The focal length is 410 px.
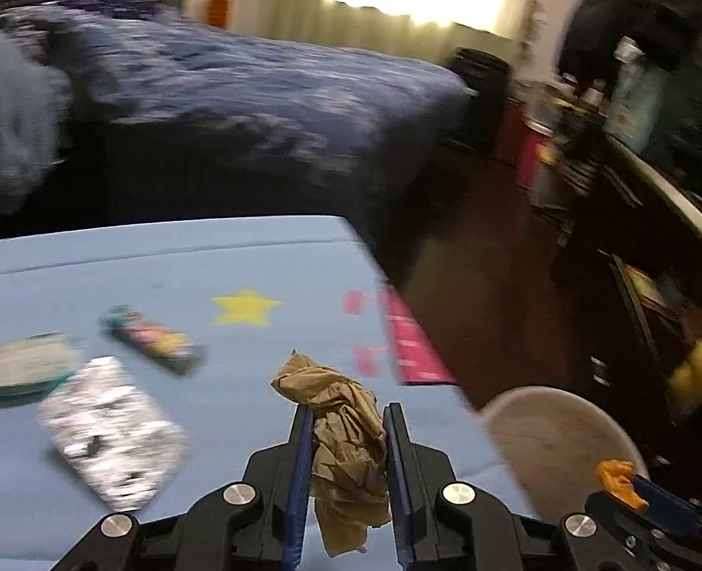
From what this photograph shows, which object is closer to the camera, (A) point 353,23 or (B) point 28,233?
(B) point 28,233

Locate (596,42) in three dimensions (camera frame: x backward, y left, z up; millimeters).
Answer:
(-1113, -916, 931)

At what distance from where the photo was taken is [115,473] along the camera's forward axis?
0.547 ft

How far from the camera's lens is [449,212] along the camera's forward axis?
177.5cm

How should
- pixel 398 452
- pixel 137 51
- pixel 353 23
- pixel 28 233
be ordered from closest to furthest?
pixel 398 452 < pixel 28 233 < pixel 137 51 < pixel 353 23

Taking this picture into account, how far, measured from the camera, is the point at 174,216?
71.0 centimetres

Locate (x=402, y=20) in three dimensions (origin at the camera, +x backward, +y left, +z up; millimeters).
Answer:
(-2565, -391, 1992)

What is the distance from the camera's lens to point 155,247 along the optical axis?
346 millimetres

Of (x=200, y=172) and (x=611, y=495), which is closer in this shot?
(x=611, y=495)

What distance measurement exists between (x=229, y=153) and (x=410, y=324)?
44.6 cm

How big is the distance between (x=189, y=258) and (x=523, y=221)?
1891mm

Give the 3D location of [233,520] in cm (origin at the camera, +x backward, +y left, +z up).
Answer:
(-6.4, 2.2, -4.3)

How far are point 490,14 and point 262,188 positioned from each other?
2.787m

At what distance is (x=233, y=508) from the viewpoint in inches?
2.62

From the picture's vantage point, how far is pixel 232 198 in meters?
0.646

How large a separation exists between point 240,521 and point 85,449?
0.526 feet

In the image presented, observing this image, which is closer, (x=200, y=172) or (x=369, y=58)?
(x=200, y=172)

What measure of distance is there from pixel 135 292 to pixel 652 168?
3.660 ft

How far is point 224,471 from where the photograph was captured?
19.2 cm

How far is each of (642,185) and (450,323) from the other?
681 mm

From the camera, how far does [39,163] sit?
1.832 ft

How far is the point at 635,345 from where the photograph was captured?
0.678 metres

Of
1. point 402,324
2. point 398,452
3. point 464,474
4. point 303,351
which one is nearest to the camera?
point 398,452
